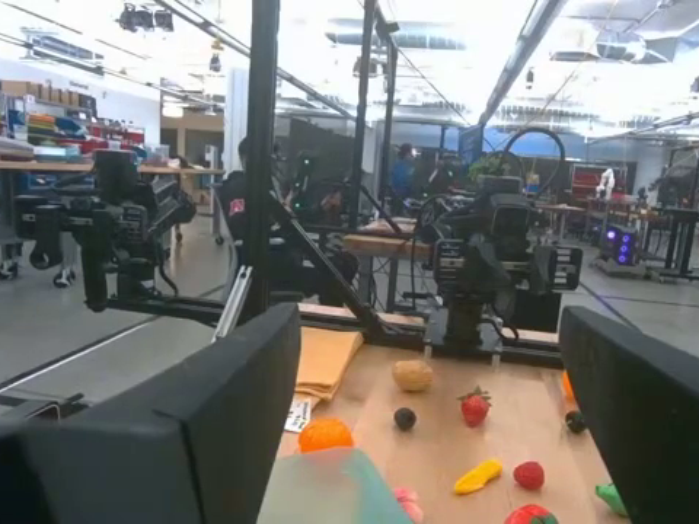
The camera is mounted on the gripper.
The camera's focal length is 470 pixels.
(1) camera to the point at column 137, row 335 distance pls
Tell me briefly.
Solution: 3.0 m, roughly.
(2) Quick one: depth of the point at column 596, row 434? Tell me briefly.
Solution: 0.1 m from the camera.
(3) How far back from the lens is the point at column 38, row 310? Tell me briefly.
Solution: Close to 3.3 m.
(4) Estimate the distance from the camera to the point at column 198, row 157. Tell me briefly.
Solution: Looks like 5.4 m.
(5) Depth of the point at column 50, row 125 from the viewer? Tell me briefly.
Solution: Roughly 3.9 m from the viewpoint.
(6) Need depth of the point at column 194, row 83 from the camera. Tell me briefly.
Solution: About 5.4 m from the camera.
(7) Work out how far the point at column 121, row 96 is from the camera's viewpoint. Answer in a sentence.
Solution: Its depth is about 5.3 m.
